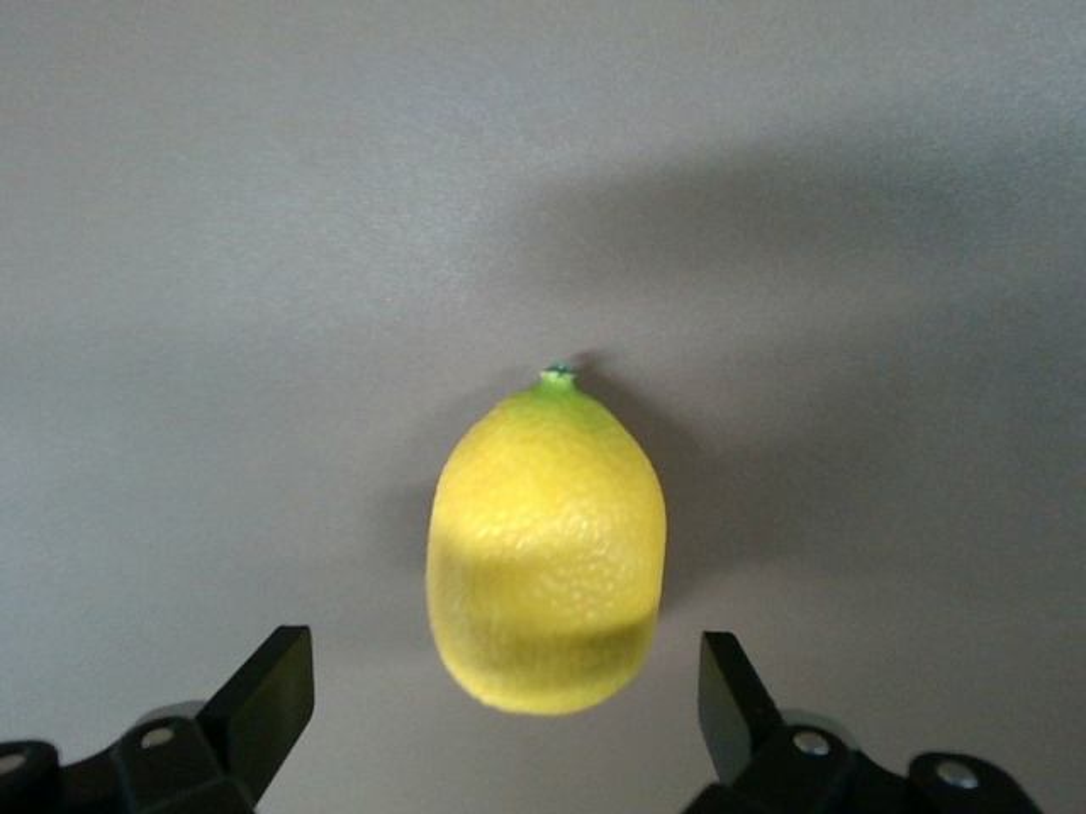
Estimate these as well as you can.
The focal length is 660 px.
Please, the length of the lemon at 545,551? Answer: About 88 millimetres
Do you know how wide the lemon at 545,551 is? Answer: About 59 millimetres
